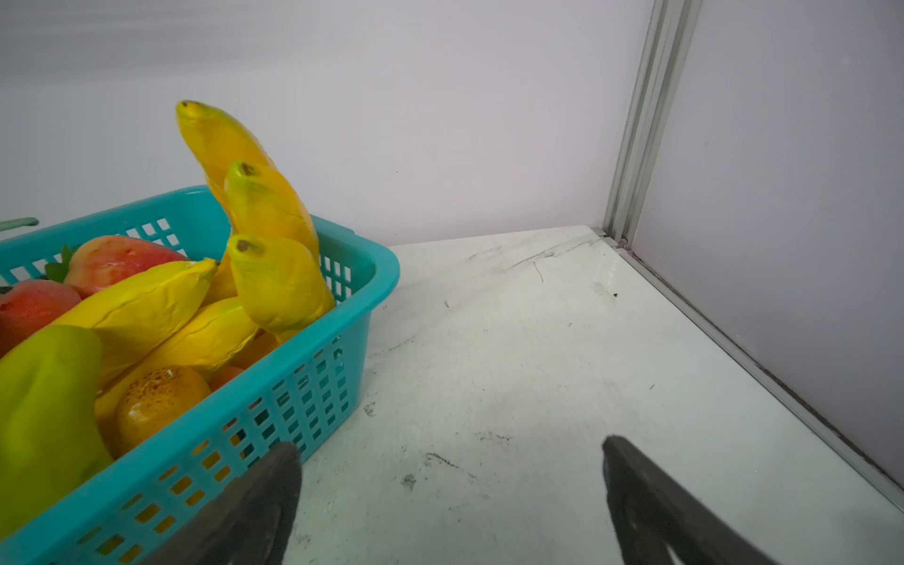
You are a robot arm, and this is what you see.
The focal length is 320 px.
finger-to-teal basket seen at 290,399 gap: 9 cm
